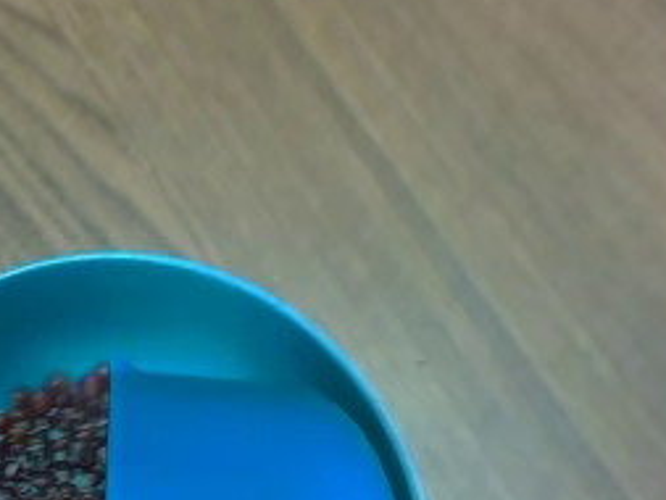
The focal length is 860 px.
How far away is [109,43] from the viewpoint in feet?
1.181

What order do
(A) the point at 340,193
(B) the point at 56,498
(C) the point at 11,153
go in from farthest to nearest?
(A) the point at 340,193, (C) the point at 11,153, (B) the point at 56,498

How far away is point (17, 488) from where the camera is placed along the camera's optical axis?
0.252m

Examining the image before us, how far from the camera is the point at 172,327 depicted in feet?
0.862

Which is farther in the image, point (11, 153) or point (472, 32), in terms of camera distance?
point (472, 32)

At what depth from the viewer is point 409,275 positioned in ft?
1.183

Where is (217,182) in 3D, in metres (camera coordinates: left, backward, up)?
(0.048, -0.353, 0.028)

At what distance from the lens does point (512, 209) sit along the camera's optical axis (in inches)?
14.93

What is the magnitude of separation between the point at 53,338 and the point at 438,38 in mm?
223

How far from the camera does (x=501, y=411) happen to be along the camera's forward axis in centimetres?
35.3

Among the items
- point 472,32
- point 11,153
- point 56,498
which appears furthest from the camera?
point 472,32

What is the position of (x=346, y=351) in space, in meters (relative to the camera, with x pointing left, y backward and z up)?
(-0.004, -0.345, -0.040)

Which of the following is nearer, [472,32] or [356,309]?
[356,309]

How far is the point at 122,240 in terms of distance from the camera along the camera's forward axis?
1.105ft

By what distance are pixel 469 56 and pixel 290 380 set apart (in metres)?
0.198

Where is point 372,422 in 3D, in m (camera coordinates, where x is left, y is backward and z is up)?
(-0.010, -0.236, -0.046)

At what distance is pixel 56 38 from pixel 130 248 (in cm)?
9.9

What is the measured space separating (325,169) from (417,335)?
0.078 meters

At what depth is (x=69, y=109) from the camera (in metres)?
0.347

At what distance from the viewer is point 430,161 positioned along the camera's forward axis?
0.377 meters

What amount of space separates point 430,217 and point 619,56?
0.384ft

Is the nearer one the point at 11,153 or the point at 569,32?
the point at 11,153

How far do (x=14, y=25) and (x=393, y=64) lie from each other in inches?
6.49
